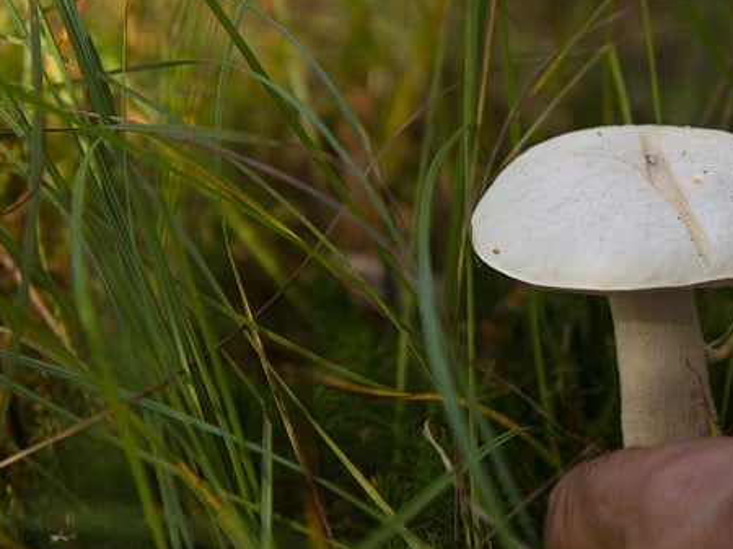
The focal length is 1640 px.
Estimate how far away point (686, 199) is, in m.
0.365
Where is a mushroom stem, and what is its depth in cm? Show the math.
Position in the image: (662, 367)
Edges: (650, 292), (673, 440)
Size in pixels = sqrt((673 - 650)**2 + (440 - 292)**2) = 150 px
Real size ~ 3.7 cm
Distance from the camera = focal length * real size / size in pixels = 1640 * 3.7 / 150 = 40.5 cm
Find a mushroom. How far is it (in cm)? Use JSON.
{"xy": [649, 246], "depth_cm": 35.4}
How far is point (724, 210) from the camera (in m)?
0.362
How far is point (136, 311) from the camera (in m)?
0.379
